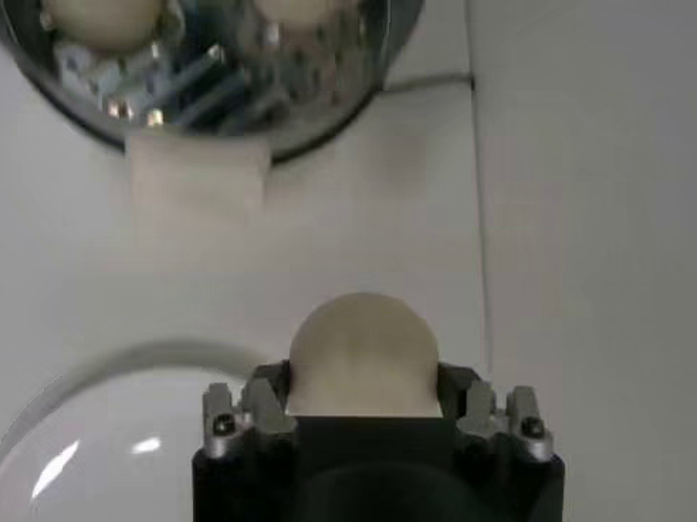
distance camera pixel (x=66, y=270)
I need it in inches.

16.9 in

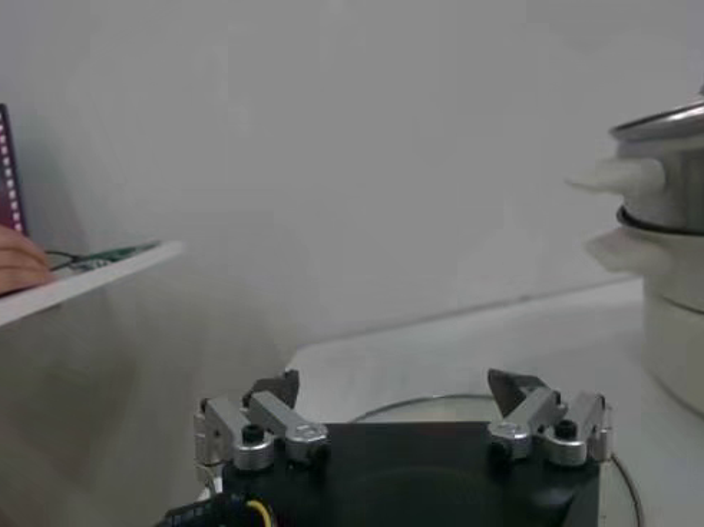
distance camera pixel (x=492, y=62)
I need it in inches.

24.0 in

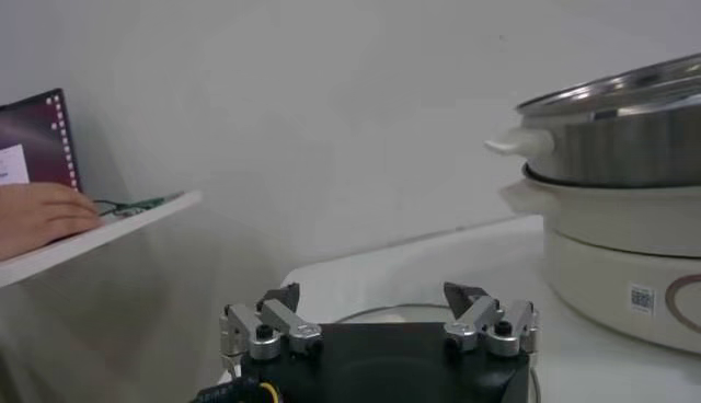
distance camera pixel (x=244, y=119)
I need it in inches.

27.5 in

